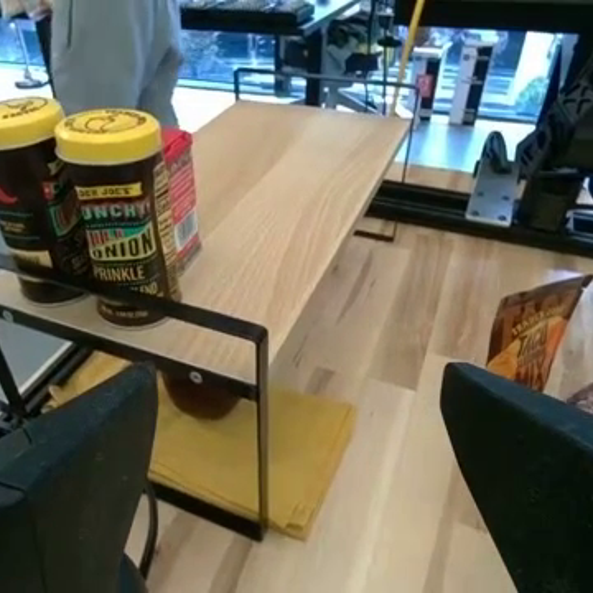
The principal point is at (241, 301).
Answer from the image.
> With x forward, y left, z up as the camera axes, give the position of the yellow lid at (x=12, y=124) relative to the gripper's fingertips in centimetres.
(14.3, 12.0, 10.4)
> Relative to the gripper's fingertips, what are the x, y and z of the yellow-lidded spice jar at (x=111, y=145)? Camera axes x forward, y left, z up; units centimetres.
(12.7, 6.9, 8.9)
